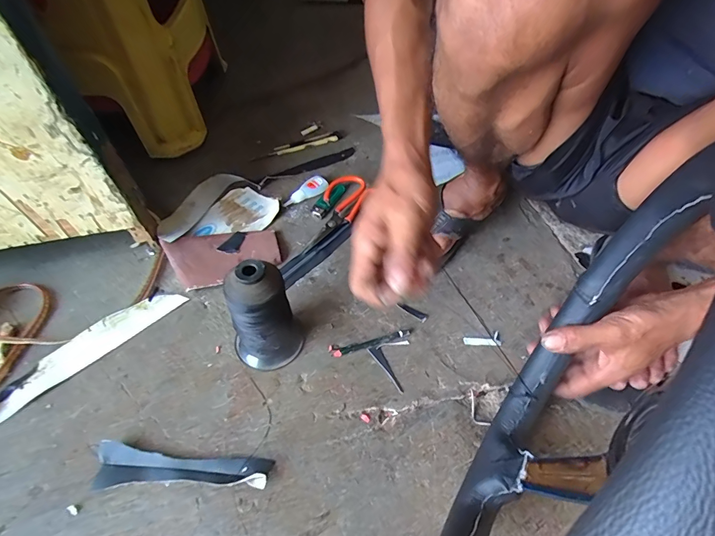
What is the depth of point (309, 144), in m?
0.712
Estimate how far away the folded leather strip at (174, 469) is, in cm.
36.7
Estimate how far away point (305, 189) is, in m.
0.614
